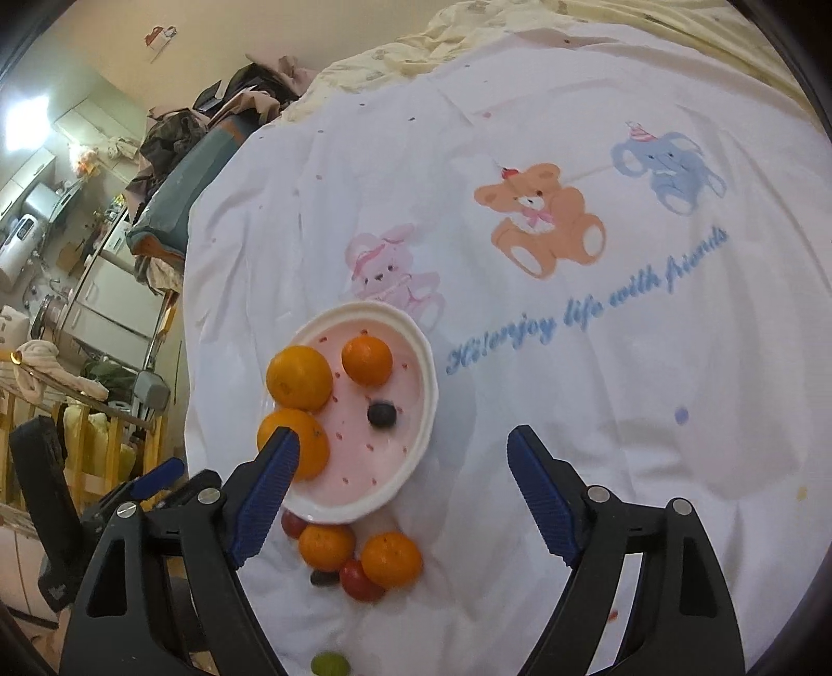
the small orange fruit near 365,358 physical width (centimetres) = 4.2
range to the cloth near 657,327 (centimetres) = 17.3
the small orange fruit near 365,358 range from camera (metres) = 0.253
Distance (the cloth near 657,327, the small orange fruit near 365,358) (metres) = 0.224
